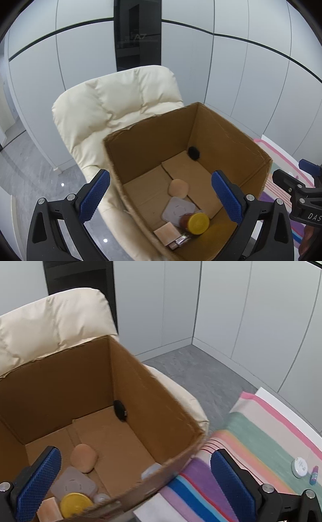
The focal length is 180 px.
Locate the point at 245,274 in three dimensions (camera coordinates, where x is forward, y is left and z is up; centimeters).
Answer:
(92.8, -60.9, 78.0)

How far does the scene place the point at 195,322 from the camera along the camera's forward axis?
4.975 ft

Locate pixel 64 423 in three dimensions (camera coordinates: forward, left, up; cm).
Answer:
(40.9, 24.8, -8.1)

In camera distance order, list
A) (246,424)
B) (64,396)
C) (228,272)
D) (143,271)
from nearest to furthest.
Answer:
(64,396) → (246,424) → (143,271) → (228,272)

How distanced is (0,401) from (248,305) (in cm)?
137.0

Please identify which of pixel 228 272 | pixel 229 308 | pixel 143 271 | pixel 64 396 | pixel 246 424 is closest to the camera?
pixel 64 396

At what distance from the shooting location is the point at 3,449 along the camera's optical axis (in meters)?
0.236

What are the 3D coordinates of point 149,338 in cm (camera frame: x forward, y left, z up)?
(130.6, 7.7, 39.6)

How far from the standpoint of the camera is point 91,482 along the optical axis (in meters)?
0.309

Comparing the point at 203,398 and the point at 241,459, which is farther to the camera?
the point at 203,398

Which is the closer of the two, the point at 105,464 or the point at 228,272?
the point at 105,464

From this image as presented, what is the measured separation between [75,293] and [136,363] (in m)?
0.360

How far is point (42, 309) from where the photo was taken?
0.398 meters

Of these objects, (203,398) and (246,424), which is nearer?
(246,424)

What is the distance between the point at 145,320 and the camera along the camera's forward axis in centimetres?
117.5

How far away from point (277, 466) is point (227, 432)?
165 mm

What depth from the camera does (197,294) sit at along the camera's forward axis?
132.8 centimetres

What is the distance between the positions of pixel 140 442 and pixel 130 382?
160mm

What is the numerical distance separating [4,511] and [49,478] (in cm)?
4.3

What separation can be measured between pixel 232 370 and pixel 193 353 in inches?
14.38

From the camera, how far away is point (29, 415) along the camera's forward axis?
321 millimetres

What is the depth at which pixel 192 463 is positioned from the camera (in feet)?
1.153

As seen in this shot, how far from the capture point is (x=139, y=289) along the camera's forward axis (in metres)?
0.995
